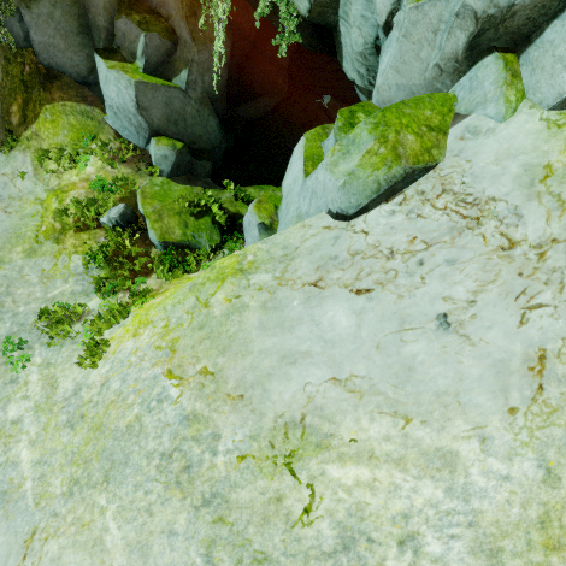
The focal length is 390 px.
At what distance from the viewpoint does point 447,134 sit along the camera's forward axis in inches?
269

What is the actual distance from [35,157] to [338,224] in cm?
1147

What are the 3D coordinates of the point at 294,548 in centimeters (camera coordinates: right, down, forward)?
(17, 380, 514)

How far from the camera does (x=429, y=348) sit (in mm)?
5386

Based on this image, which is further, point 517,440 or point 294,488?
point 294,488

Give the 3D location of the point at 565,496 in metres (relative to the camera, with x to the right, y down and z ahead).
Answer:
(3.56, 2.69, 4.33)

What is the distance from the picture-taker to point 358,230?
6.80m

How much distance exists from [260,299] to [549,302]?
449 centimetres

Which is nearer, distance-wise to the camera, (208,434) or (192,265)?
(208,434)

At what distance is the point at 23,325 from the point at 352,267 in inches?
373

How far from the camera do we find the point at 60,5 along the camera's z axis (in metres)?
12.8

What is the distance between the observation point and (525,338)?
4.97 metres

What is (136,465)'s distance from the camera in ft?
22.6

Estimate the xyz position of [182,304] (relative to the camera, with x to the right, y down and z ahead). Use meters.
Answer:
(-2.07, 0.49, 8.26)

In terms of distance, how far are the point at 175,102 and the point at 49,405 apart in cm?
964

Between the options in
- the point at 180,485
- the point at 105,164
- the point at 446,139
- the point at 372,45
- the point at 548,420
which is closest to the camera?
the point at 548,420

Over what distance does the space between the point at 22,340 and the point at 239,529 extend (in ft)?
27.7

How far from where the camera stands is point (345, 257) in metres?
6.66

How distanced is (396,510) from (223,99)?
13807mm

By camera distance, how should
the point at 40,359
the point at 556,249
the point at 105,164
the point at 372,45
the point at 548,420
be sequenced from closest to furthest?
the point at 548,420, the point at 556,249, the point at 372,45, the point at 40,359, the point at 105,164

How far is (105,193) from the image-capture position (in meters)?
12.5

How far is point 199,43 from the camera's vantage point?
12.4 meters

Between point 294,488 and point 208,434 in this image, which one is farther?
point 208,434
